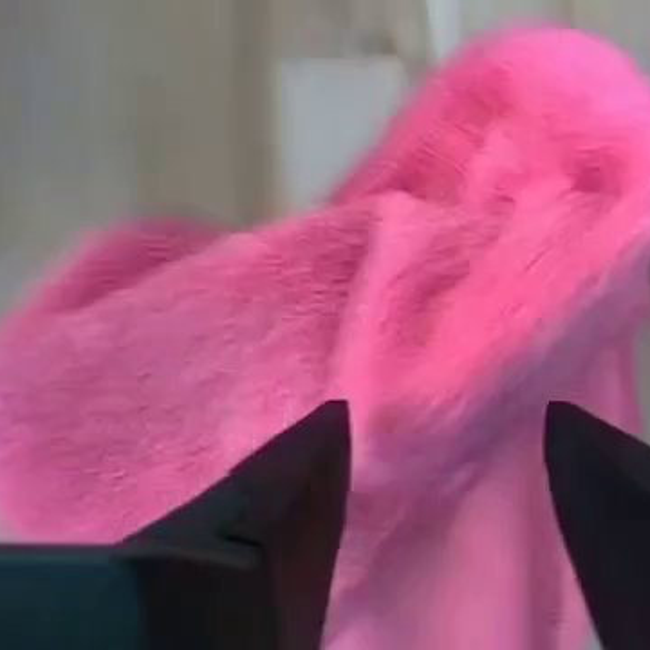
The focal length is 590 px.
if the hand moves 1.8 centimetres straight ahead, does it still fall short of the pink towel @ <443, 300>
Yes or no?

Yes.

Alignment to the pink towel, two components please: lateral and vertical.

0.0 centimetres to the left / 1.4 centimetres up.

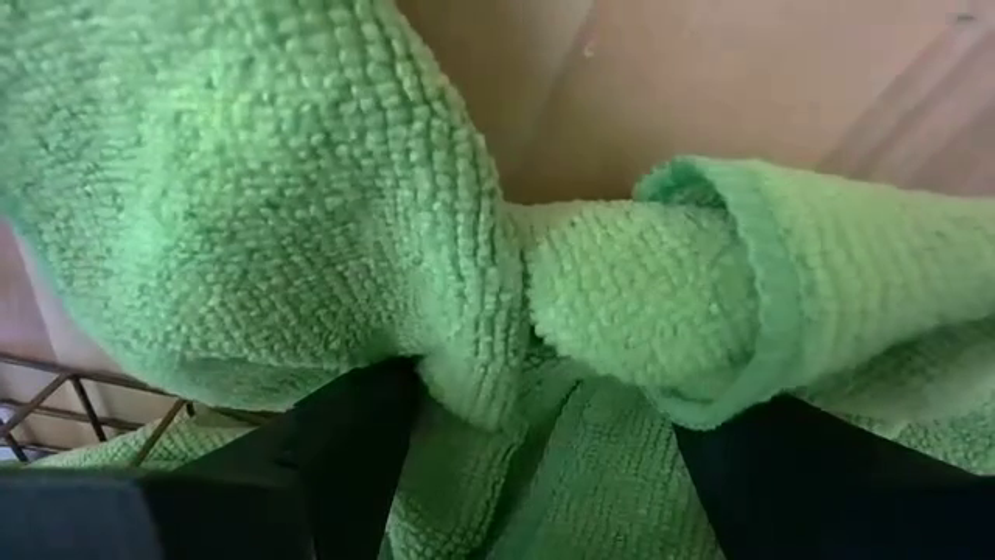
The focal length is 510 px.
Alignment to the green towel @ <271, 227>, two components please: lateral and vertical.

4.5 centimetres to the left / 3.7 centimetres up.

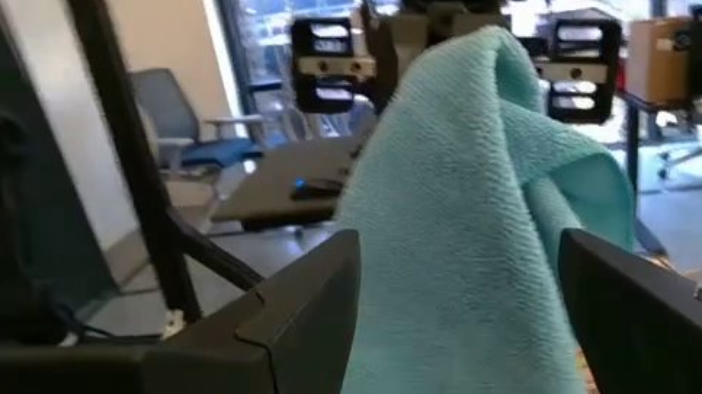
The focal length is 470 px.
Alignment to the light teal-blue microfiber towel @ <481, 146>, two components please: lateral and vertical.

0.7 centimetres to the right / 1.4 centimetres up.

